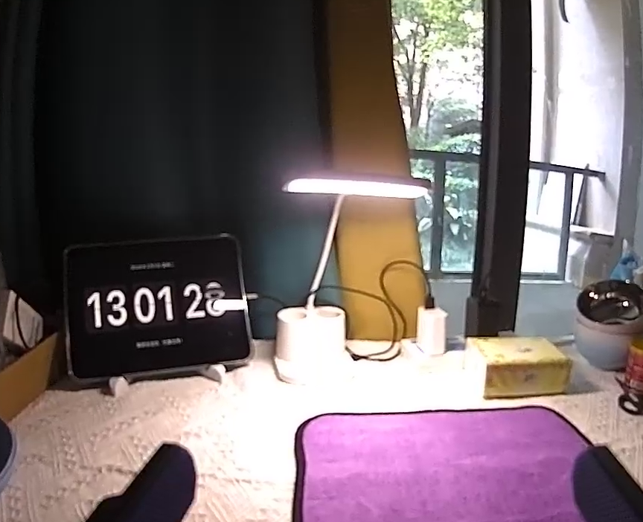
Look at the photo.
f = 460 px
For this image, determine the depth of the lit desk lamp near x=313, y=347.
Around 596 mm
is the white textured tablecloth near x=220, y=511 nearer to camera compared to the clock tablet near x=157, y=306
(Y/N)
Y
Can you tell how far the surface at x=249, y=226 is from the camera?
Around 642 mm
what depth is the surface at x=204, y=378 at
Around 570 mm
